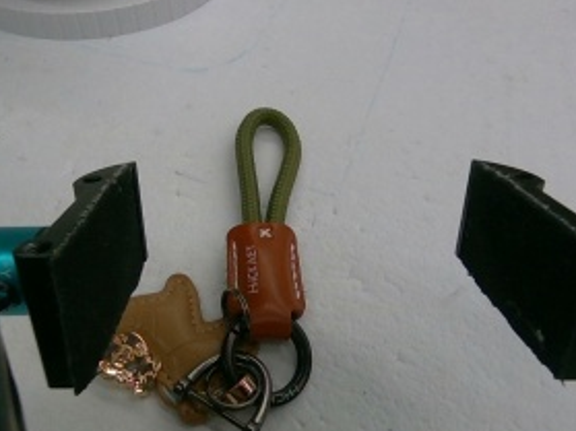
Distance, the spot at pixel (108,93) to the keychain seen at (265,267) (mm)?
Looks like 127 mm.
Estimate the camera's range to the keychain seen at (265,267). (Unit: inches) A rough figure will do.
I'd estimate 6 in.
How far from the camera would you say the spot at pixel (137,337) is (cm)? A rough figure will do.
Close to 14 cm.
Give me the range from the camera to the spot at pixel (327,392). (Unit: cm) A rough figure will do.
Roughly 13 cm.
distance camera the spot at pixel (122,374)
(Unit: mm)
Somewhere near 129 mm.
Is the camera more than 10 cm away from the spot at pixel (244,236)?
Yes.
